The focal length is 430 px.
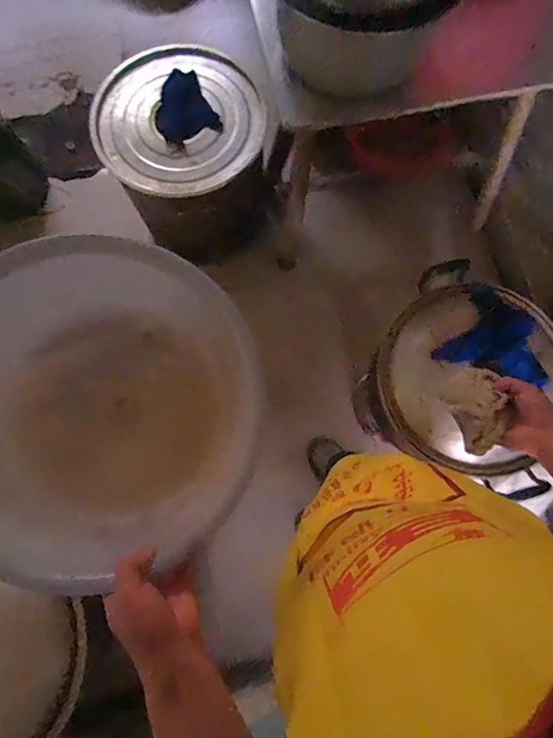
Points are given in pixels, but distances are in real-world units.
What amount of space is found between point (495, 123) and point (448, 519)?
1229 mm

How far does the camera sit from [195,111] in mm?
1153

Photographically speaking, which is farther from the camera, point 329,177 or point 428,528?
point 329,177

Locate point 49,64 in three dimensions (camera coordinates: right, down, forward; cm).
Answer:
(-91.1, -122.0, 172.1)

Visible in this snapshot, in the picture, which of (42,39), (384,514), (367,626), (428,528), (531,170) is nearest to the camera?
(367,626)

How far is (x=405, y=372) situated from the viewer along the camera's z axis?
0.857m

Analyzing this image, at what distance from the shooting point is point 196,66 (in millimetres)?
1189

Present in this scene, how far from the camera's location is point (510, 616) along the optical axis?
10.76 inches

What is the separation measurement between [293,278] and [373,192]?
0.372 metres

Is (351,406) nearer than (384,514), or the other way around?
(384,514)

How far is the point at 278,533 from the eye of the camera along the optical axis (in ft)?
4.292

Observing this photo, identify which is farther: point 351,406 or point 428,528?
point 351,406

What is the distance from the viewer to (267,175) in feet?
4.407

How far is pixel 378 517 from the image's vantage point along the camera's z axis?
47.7cm

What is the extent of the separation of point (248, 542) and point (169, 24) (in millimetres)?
1966

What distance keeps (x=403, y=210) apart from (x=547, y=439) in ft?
3.454

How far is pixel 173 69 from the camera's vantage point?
3.881ft

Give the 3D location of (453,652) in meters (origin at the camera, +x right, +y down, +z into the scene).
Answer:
(0.112, 0.179, 0.271)

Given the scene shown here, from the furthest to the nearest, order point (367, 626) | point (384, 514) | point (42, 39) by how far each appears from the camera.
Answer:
point (42, 39), point (384, 514), point (367, 626)

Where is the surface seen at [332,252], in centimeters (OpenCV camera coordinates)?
(18.8, -39.0, 143.7)

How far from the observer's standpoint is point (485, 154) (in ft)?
4.173

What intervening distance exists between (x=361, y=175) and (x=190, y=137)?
52.9 centimetres

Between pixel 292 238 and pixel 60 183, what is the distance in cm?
87.9
